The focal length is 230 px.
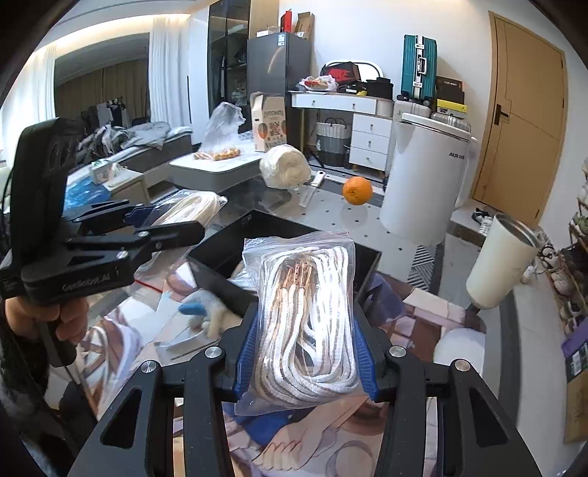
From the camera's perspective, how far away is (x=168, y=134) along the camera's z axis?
1.435 m

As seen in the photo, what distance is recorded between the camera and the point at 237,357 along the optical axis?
77 mm

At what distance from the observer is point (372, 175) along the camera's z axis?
6.261 feet

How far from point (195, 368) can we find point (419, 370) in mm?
80

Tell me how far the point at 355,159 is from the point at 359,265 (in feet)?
6.215

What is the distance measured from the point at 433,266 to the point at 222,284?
319mm

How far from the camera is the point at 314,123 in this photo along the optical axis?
7.270 ft

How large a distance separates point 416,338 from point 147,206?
30.8 centimetres

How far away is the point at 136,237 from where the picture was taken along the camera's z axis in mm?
114

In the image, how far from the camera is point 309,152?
2333 mm

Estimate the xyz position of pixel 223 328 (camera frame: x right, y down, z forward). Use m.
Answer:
(-0.077, 0.071, 0.196)

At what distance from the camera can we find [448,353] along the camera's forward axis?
0.676 feet

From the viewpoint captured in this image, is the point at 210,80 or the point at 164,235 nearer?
the point at 164,235

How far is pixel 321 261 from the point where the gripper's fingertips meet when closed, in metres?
0.034

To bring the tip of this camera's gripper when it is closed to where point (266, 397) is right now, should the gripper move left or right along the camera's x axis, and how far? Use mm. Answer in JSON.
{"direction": "left", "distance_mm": 18}

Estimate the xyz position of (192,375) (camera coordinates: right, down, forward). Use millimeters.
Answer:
(-39, 42, 63)

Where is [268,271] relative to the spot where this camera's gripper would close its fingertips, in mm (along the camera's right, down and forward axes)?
(-23, -26, 1)

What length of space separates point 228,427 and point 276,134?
1.328 meters

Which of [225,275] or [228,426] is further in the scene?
[225,275]

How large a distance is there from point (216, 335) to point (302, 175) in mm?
444

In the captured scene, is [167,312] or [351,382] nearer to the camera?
[351,382]

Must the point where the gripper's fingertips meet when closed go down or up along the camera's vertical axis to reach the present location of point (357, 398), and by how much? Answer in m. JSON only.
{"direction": "down", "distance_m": 0.099}

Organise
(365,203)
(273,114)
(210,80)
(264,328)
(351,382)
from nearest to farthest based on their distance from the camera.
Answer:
(351,382) → (264,328) → (365,203) → (273,114) → (210,80)

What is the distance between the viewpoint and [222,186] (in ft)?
3.179

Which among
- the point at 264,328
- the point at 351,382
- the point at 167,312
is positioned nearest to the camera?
the point at 351,382

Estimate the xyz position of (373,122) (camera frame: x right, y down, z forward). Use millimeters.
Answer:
(574, -1106, 1588)

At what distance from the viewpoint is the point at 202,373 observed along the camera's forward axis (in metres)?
0.065
